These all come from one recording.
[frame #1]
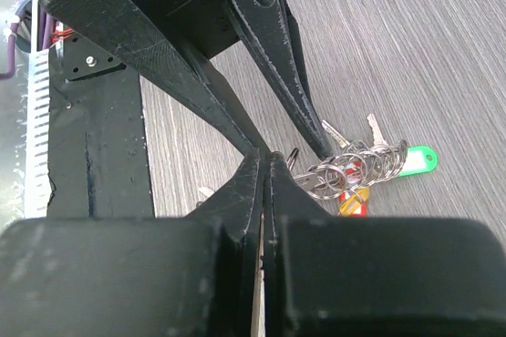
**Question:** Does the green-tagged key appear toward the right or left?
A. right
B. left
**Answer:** A. right

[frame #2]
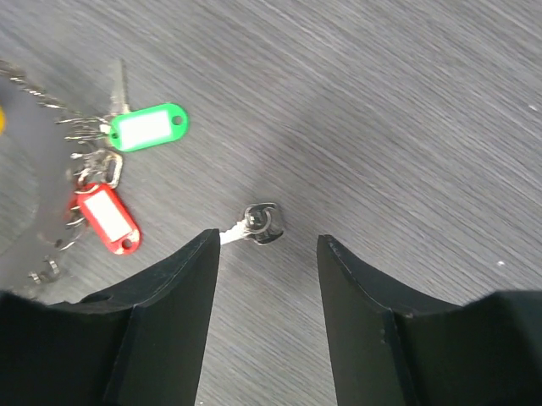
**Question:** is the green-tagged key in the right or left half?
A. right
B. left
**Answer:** B. left

